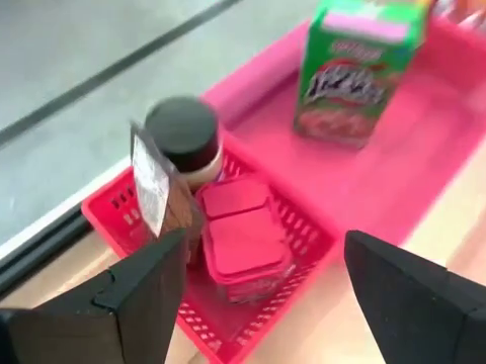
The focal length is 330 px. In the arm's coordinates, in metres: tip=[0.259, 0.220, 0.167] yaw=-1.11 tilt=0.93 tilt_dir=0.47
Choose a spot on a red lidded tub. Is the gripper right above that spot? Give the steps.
Red lidded tub: at (240, 238)
Going straight down, the gripper lands at: (256, 318)
Gap right in the image ≈ -0.009 m
Gap up in the image ≈ 0.035 m
Image right, in the arm's axes = (cos(yaw), sin(yaw)) = (cos(-1.11), sin(-1.11)) = (0.445, -0.896)
Image up, in the arm's axes = (-sin(yaw), cos(yaw)) = (0.896, 0.445)
Move = gap right * image right + gap up * image up = -0.009 * (0.445, -0.896) + 0.035 * (0.896, 0.445) = (0.027, 0.024) m
Goal = tip + move = (0.259, 0.220) + (0.027, 0.024) = (0.286, 0.244) m
Distance to move = sqrt(0.027^2 + 0.024^2) = 0.036 m
Lined up (within 0.02 m)? 0.036 >= 0.02, so no
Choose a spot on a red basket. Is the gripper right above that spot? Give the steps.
Red basket: at (255, 293)
Going straight down, the gripper lands at: (256, 318)
Gap right in the image ≈ 0.000 m
Gap up in the image ≈ 0.013 m
Image right, in the arm's axes = (cos(yaw), sin(yaw)) = (cos(-1.11), sin(-1.11)) = (0.445, -0.896)
Image up, in the arm's axes = (-sin(yaw), cos(yaw)) = (0.896, 0.445)
Move = gap right * image right + gap up * image up = 0.000 * (0.445, -0.896) + 0.013 * (0.896, 0.445) = (0.012, 0.006) m
Goal = tip + move = (0.259, 0.220) + (0.012, 0.006) = (0.271, 0.226) m
Distance to move = sqrt(0.012^2 + 0.006^2) = 0.013 m
Lined up (within 0.02 m)? 0.013 < 0.02, so yes
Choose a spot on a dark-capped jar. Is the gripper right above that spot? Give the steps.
Dark-capped jar: at (182, 129)
Going straight down, the gripper lands at: (256, 318)
Gap right in the image ≈ -0.044 m
Gap up in the image ≈ 0.092 m
Image right, in the arm's axes = (cos(yaw), sin(yaw)) = (cos(-1.11), sin(-1.11)) = (0.445, -0.896)
Image up, in the arm's axes = (-sin(yaw), cos(yaw)) = (0.896, 0.445)
Move = gap right * image right + gap up * image up = -0.044 * (0.445, -0.896) + 0.092 * (0.896, 0.445) = (0.063, 0.080) m
Goal = tip + move = (0.259, 0.220) + (0.063, 0.080) = (0.322, 0.300) m
Distance to move = sqrt(0.063^2 + 0.080^2) = 0.102 m
Lined up (within 0.02 m)? 0.102 >= 0.02, so no
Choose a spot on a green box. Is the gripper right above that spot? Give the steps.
Green box: at (356, 66)
Going straight down, the gripper lands at: (256, 318)
Gap right in the image ≈ 0.076 m
Gap up in the image ≈ 0.160 m
Image right, in the arm's axes = (cos(yaw), sin(yaw)) = (cos(-1.11), sin(-1.11)) = (0.445, -0.896)
Image up, in the arm's axes = (-sin(yaw), cos(yaw)) = (0.896, 0.445)
Move = gap right * image right + gap up * image up = 0.076 * (0.445, -0.896) + 0.160 * (0.896, 0.445) = (0.177, 0.003) m
Goal = tip + move = (0.259, 0.220) + (0.177, 0.003) = (0.436, 0.223) m
Distance to move = sqrt(0.177^2 + 0.003^2) = 0.177 m
Lined up (within 0.02 m)? 0.177 >= 0.02, so no
